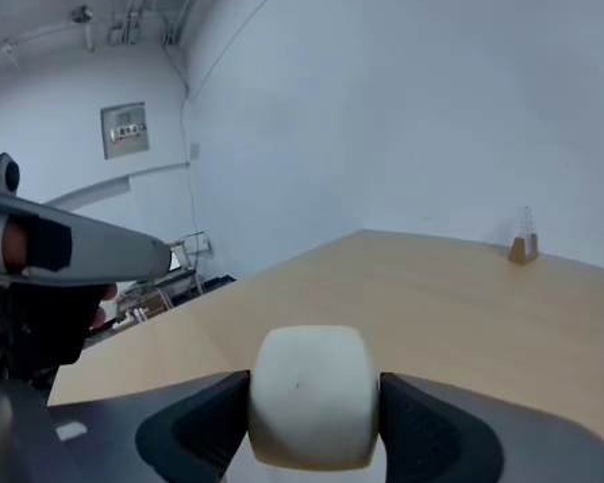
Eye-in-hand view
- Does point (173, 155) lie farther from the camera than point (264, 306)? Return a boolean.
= true
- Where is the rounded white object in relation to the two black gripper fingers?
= The rounded white object is between the two black gripper fingers.
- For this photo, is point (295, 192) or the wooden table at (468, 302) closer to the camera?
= wooden table at (468, 302)
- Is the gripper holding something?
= Yes, it is.
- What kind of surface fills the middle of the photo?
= It is a plain, light brown tabletop that looks like wood.
